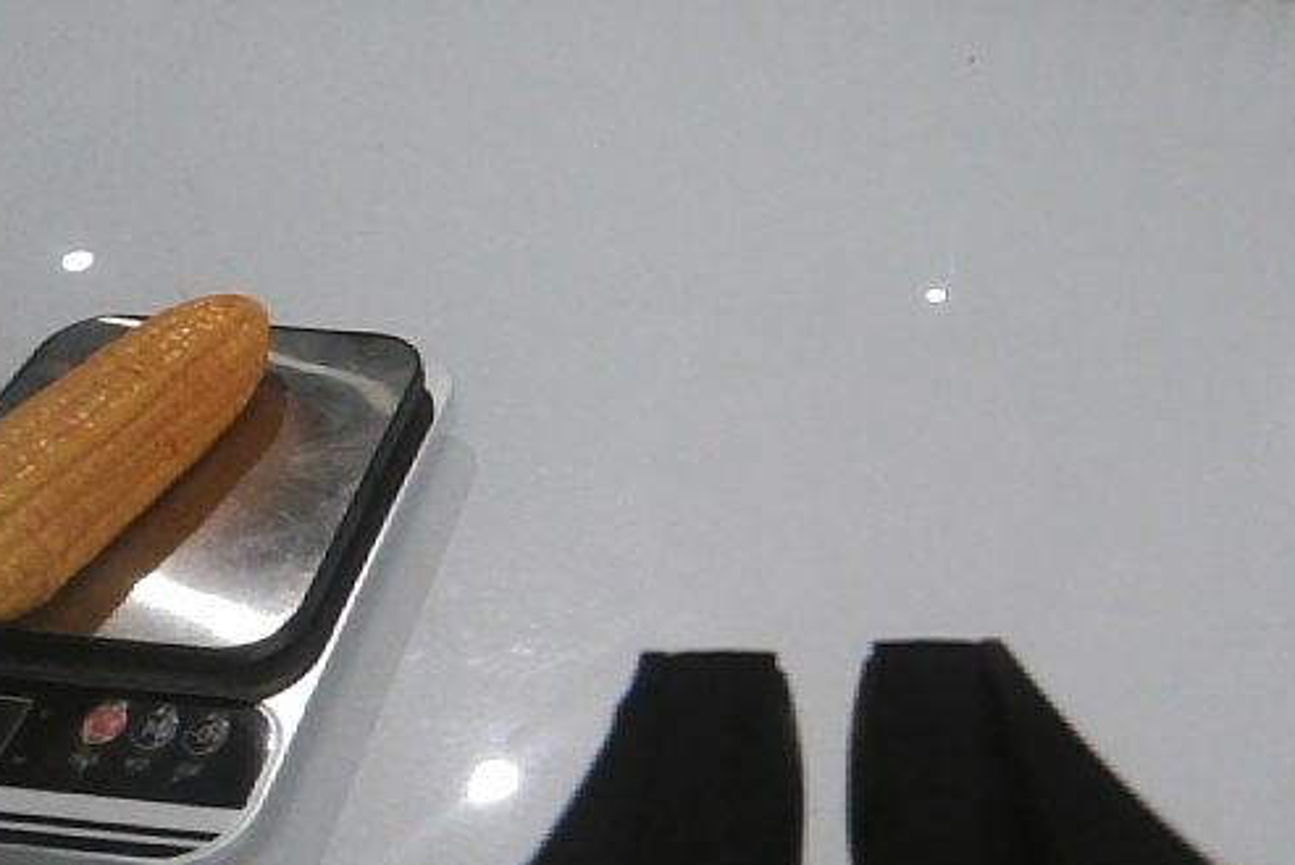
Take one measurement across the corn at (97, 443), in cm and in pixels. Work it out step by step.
Real size ≈ 4.4 cm
Edge pixels: (56, 382), (141, 508)
Size in the image = √((141 − 56)² + (508 − 382)²) = 152 px
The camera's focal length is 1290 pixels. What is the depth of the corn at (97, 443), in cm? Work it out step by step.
Depth = focal length × real size ÷ size in the image = 1290 × 4.4 ÷ 152 = 37.3 cm
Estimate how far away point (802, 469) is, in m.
0.469
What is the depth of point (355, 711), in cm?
38.7
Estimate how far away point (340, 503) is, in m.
0.400
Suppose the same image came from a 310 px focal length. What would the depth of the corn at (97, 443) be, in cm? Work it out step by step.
Depth = focal length × real size ÷ size in the image = 310 × 4.4 ÷ 152 = 9.0 cm
